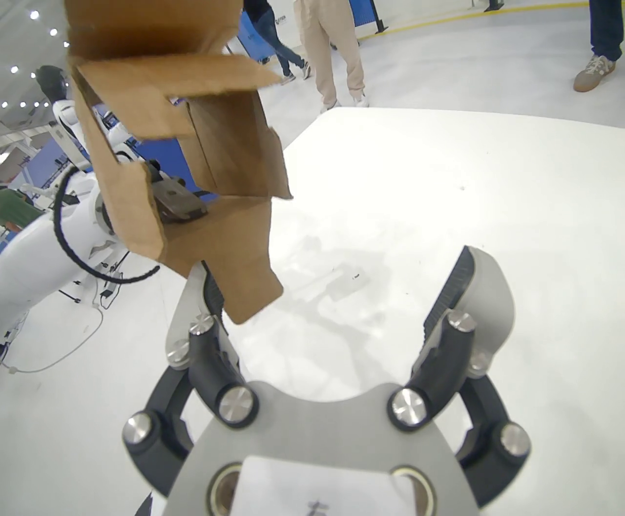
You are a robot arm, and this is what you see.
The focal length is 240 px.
<question>Can you measure the surface at (320, 61) to the surface at (456, 371) in feet? A rough figure will do. Reply in plain English.</question>
<answer>My estimate is 7 ft.</answer>
<question>Of the surface at (559, 62) and the surface at (523, 315), which one is farther from the camera? Reply in plain English.</question>
<answer>That's the surface at (559, 62).</answer>
<question>How much greater is the camera distance to the surface at (75, 346) than to the surface at (497, 58) in feet? A rough figure will do. Reply in plain English.</question>
<answer>That's about 2 ft.</answer>
